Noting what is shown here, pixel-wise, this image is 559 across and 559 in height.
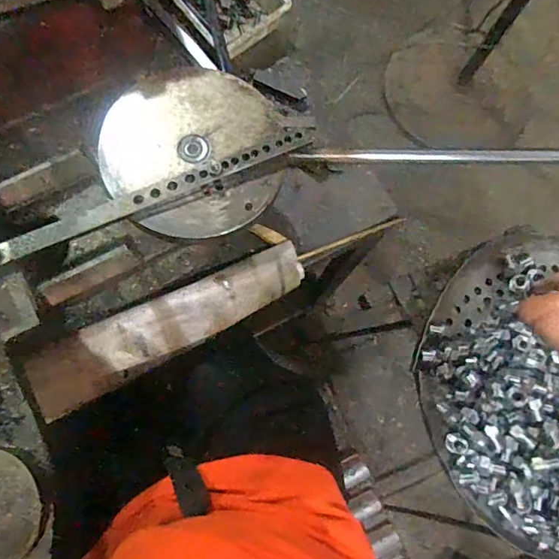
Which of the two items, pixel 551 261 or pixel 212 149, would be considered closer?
pixel 212 149

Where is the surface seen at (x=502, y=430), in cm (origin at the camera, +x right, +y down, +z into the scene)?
(26.3, 18.0, 56.9)

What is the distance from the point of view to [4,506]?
1.165 ft

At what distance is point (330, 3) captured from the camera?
1633mm

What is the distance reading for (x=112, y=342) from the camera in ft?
1.784

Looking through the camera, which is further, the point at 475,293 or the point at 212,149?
the point at 475,293

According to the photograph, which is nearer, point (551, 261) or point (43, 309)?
point (43, 309)

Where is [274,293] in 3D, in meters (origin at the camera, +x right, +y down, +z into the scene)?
(-0.008, 0.018, 0.587)

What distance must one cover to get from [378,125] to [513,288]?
3.762 ft

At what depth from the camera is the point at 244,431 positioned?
1.992 ft

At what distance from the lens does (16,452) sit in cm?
39.0

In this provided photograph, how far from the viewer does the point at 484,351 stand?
579 mm

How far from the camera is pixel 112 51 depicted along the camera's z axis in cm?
63.0

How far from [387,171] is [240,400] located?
1.109 metres

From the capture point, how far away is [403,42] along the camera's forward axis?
1.530m

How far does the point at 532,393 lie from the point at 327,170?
1.222 feet

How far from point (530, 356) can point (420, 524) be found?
2.746ft

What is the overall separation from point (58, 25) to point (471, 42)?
129.3 cm

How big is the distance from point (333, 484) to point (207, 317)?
0.820ft

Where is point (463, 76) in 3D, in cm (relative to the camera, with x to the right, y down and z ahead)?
(56.2, -62.5, 150.8)

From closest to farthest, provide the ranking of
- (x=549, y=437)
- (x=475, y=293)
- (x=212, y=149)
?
(x=212, y=149) → (x=549, y=437) → (x=475, y=293)

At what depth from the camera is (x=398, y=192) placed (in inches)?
62.63

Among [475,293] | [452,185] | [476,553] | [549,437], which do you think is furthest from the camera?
[452,185]
